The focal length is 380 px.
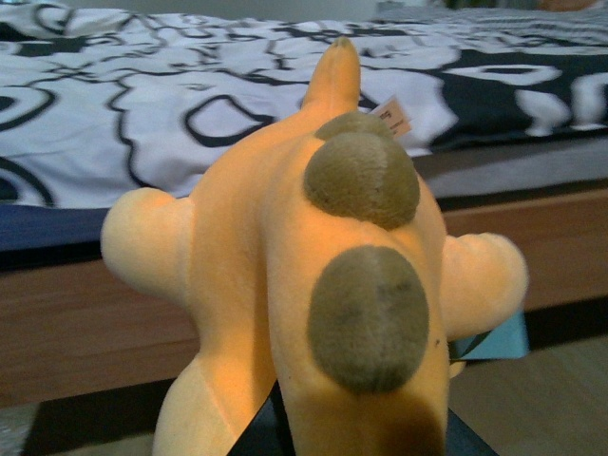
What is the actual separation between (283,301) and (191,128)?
0.257m

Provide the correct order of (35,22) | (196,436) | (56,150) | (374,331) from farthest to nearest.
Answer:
1. (35,22)
2. (56,150)
3. (196,436)
4. (374,331)

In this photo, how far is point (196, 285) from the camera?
0.127m

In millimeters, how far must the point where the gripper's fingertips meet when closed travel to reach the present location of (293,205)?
42

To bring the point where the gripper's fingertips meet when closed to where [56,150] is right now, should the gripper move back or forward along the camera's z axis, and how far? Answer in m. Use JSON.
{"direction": "forward", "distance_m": 0.167}

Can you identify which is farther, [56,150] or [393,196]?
[56,150]

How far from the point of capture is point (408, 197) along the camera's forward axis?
65mm

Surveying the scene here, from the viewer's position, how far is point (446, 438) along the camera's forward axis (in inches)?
2.37

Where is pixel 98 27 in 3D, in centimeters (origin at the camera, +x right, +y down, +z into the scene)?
(-51.4, -51.2, 93.5)

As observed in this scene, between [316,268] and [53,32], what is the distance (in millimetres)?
1134

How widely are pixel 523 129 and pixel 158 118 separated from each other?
0.322 meters

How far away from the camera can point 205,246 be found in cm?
12.4

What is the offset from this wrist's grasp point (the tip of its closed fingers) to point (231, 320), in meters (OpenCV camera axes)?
(-0.031, 0.006, 0.019)

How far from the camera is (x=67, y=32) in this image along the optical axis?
904mm

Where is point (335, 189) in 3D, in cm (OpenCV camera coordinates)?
(0.5, -0.7, 6.4)

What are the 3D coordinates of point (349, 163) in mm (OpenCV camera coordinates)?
(8, -11, 64)

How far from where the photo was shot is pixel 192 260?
0.419ft

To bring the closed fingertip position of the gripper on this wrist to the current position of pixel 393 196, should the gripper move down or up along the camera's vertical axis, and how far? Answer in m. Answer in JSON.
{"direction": "up", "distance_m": 0.029}

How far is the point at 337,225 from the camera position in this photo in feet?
0.211

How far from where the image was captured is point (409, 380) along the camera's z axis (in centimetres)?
5.5

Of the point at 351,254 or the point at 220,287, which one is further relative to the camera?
the point at 220,287

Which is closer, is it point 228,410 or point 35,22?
point 228,410

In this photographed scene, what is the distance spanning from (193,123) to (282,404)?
268 mm

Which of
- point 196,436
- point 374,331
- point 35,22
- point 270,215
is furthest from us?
point 35,22

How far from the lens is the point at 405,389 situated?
0.055m
